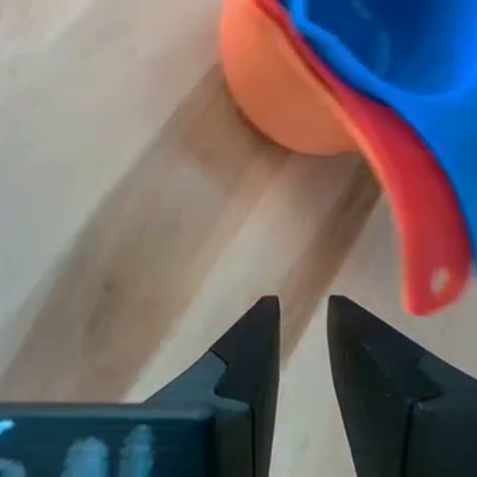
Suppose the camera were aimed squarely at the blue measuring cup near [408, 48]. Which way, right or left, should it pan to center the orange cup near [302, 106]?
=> Left
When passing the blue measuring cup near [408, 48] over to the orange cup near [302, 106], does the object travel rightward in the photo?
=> No
